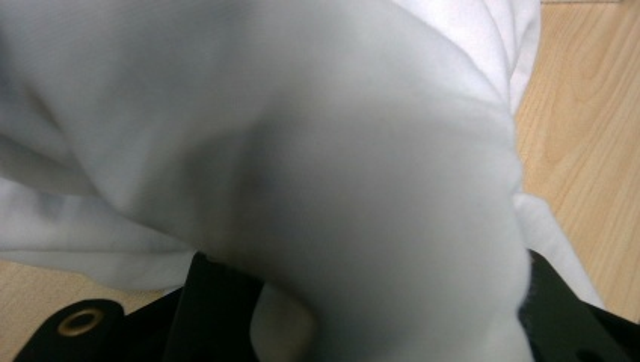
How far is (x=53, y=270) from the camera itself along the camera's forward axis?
0.310 ft

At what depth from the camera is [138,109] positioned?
0.067 m

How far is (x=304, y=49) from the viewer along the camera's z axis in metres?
0.062

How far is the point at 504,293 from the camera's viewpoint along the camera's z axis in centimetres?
6.0

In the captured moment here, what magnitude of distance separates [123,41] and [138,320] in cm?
5.4

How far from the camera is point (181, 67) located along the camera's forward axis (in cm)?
6.4

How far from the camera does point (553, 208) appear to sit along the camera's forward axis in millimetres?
140

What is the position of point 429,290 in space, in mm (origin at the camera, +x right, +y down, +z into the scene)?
(19, 19, 57)

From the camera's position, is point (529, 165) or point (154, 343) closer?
point (154, 343)

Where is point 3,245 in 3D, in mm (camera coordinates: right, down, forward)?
(-85, 17, 87)

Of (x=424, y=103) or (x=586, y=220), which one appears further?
(x=586, y=220)

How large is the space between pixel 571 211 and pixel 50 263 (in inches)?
7.65

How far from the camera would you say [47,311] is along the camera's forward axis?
9.8 cm

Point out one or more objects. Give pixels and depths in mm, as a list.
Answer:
- cloth (302, 136): 61 mm

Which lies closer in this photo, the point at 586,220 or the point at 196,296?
the point at 196,296

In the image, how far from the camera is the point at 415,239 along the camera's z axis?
58mm

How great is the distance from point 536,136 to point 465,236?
0.114m

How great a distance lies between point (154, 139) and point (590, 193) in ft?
0.574
